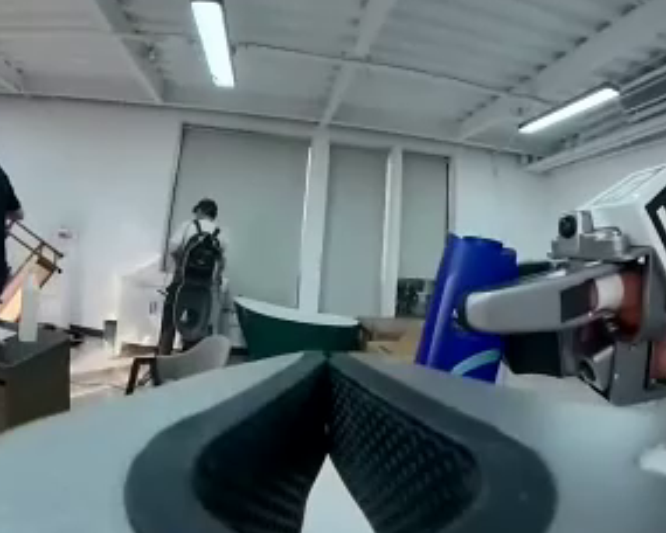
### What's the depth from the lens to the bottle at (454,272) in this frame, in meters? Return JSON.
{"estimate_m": 0.22}

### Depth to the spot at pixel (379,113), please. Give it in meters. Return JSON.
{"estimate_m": 3.91}

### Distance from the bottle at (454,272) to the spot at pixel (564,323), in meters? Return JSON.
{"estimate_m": 0.07}

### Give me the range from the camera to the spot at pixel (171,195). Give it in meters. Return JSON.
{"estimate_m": 3.73}

